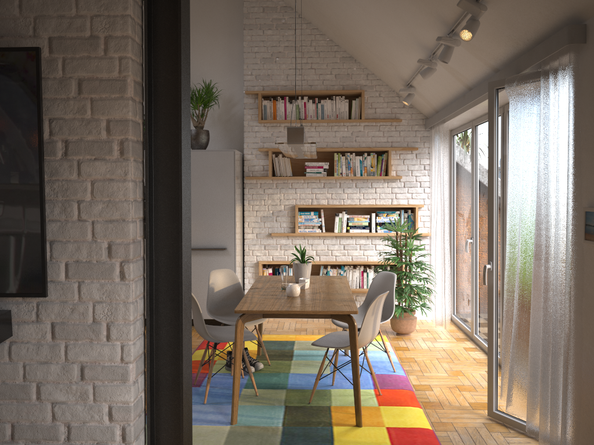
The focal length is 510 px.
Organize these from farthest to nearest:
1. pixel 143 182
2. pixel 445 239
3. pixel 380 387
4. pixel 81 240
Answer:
pixel 445 239, pixel 380 387, pixel 143 182, pixel 81 240

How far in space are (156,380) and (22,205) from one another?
31.7 inches

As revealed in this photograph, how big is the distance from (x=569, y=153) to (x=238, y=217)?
3.91 metres

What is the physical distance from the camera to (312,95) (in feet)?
20.7

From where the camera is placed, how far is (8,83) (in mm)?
1706

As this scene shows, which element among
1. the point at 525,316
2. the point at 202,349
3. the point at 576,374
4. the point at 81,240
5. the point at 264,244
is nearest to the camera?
the point at 81,240

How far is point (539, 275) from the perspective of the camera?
2986mm

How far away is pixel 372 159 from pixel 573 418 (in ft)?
12.9

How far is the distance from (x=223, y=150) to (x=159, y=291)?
12.8 feet

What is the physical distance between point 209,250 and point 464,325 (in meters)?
2.92

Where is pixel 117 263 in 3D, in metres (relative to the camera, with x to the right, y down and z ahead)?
(-0.63, 0.22, 1.79)

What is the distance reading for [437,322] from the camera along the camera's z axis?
557 cm

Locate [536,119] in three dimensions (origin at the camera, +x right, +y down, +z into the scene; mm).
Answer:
(1435, -490, 3081)

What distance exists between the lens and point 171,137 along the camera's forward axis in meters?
1.94

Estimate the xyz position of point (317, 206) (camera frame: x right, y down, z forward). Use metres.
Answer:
(0.24, 0.07, 6.12)

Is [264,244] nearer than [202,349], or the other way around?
[202,349]

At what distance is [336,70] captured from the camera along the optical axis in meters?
6.16

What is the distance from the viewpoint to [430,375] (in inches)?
167

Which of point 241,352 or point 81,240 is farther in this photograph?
point 241,352

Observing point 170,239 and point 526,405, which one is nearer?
point 170,239

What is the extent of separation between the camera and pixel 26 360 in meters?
1.81

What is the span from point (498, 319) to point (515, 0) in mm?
1979

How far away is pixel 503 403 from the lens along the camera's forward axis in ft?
11.1
